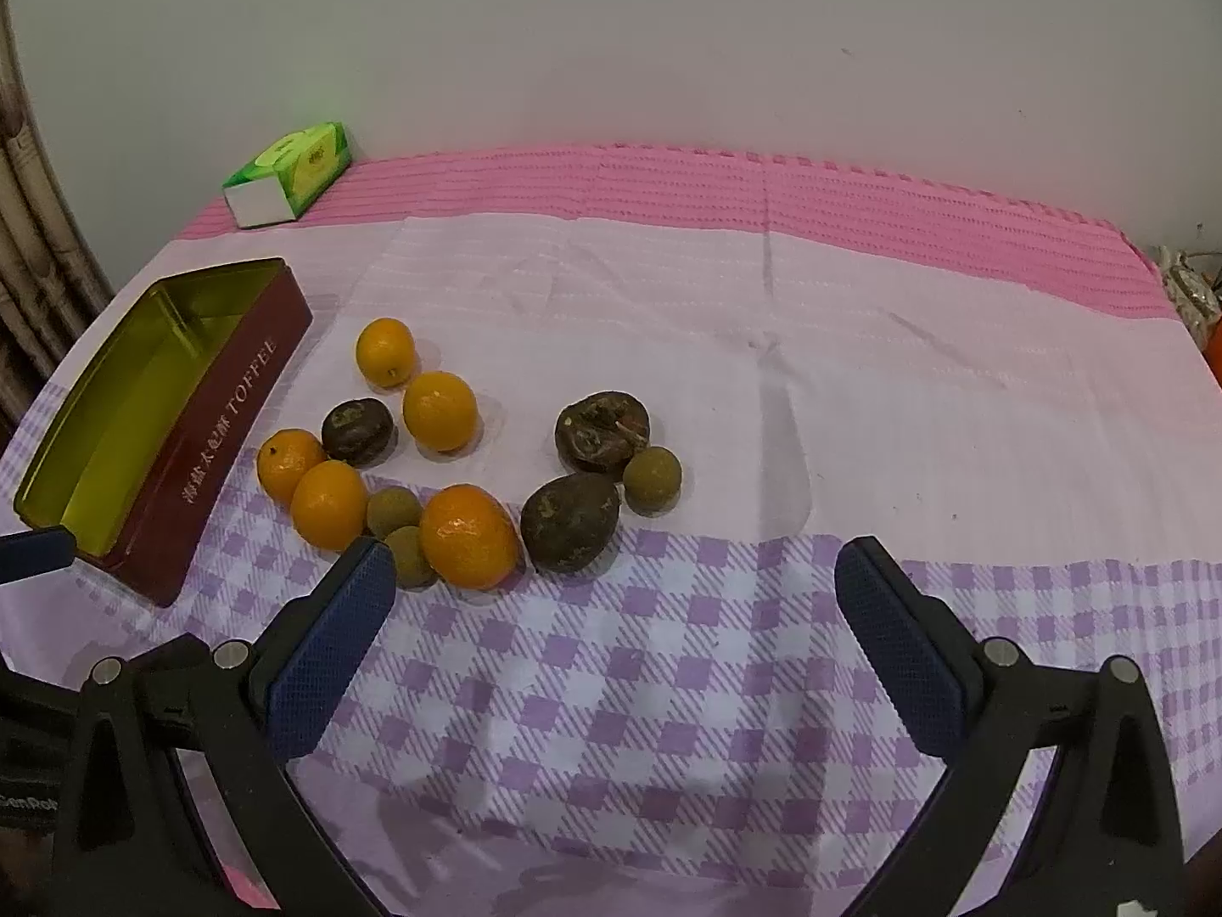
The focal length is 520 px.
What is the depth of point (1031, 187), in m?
0.394
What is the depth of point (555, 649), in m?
0.183
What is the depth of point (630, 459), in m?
0.220
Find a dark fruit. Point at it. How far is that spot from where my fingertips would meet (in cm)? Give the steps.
Where the fingertips would meet: at (619, 534), depth ≈ 12.9 cm
Dark fruit: at (570, 520), depth ≈ 19.0 cm
Ahead = object depth - fingertip depth = 19.0 - 12.9 = 6.1 cm
Right of the fingertips ≈ -1.8 cm
Down from the fingertips ≈ 1.2 cm
Distance = sqrt(ahead^2 + right^2 + down^2) = sqrt(6.1^2 + (-1.8)^2 + 1.2^2) = 6.5 cm
